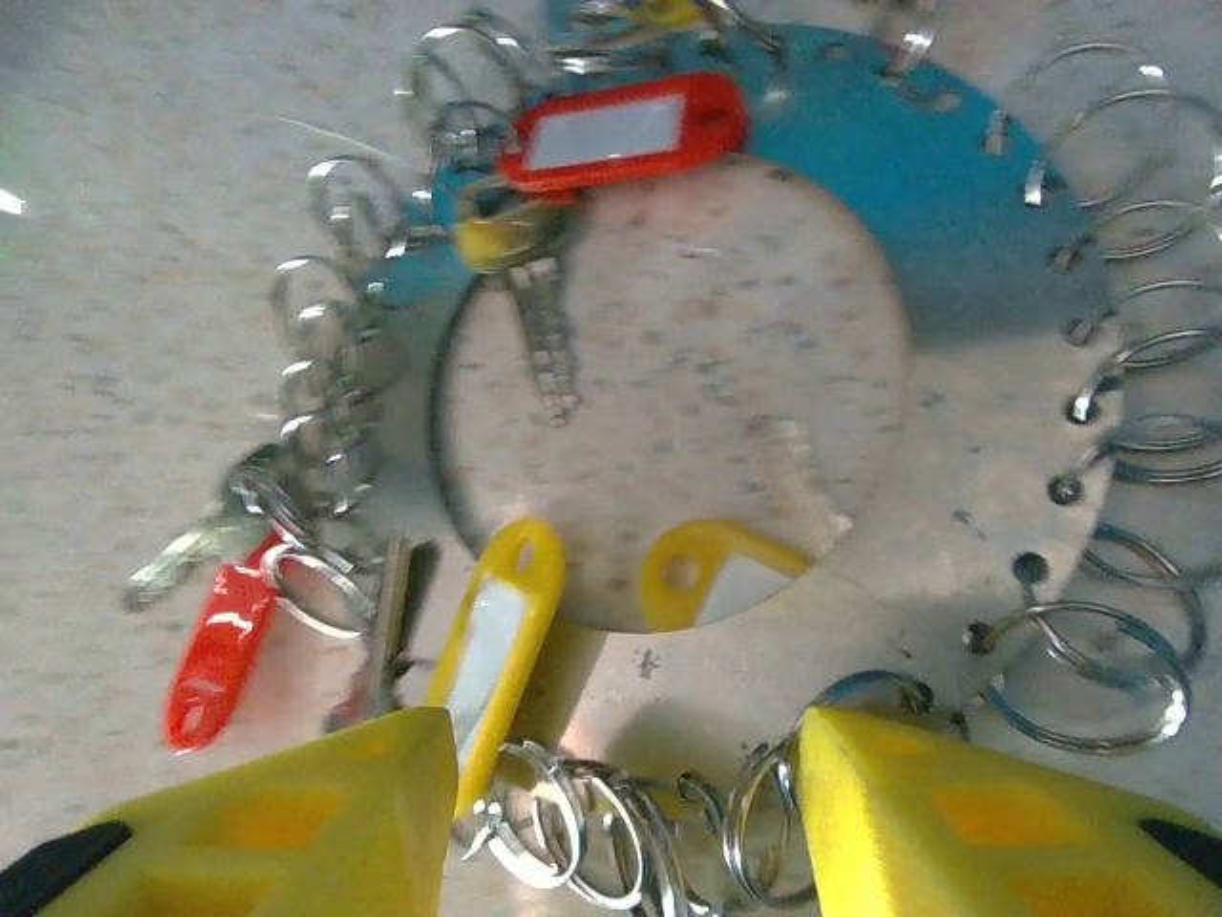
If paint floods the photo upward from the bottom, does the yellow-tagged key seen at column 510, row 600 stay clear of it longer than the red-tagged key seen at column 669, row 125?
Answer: no
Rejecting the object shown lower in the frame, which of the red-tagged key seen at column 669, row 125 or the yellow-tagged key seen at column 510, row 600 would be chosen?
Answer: the red-tagged key
